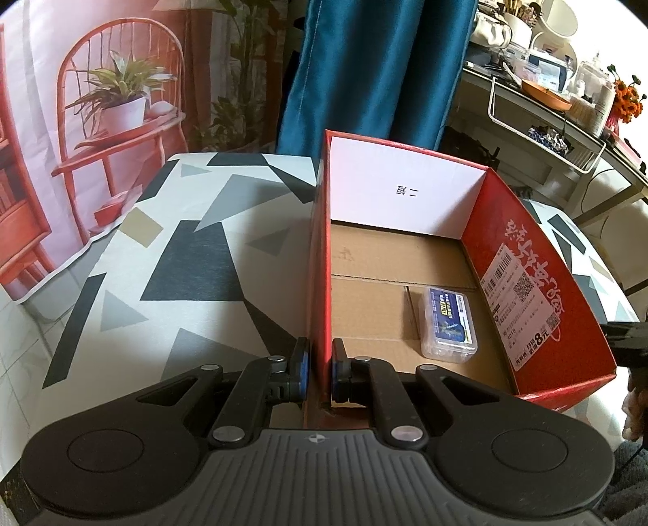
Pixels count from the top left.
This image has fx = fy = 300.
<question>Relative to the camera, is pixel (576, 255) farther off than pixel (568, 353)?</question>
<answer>yes</answer>
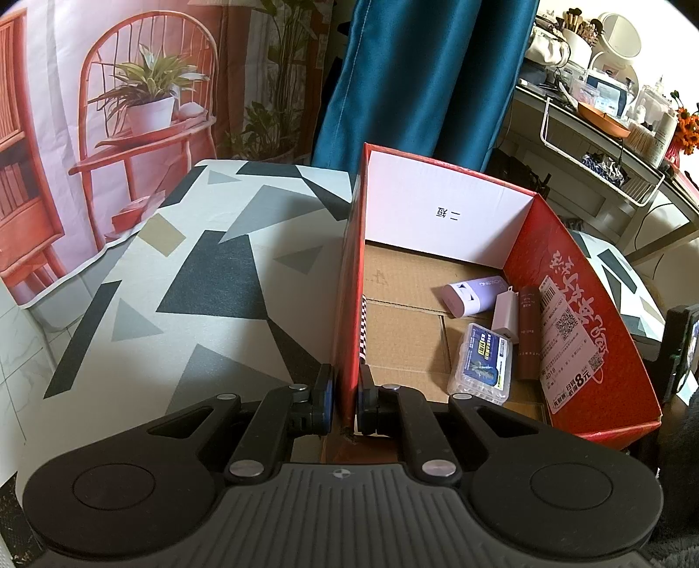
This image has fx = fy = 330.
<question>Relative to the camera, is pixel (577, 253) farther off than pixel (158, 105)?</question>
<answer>no</answer>
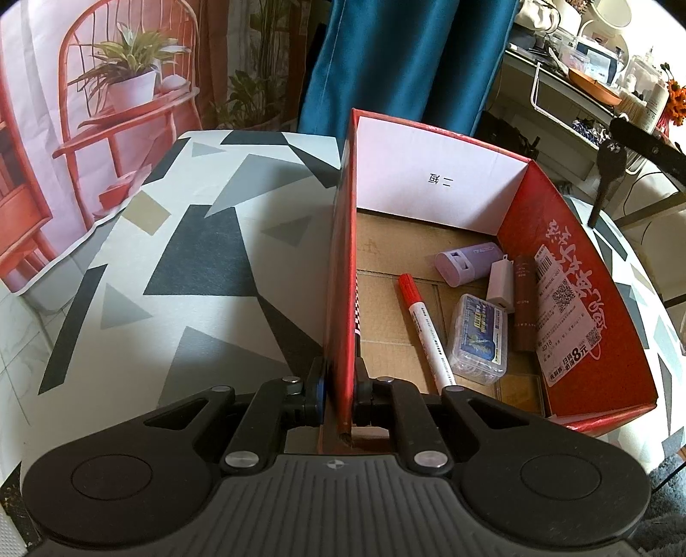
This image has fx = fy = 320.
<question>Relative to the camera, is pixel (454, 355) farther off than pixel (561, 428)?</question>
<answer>yes</answer>
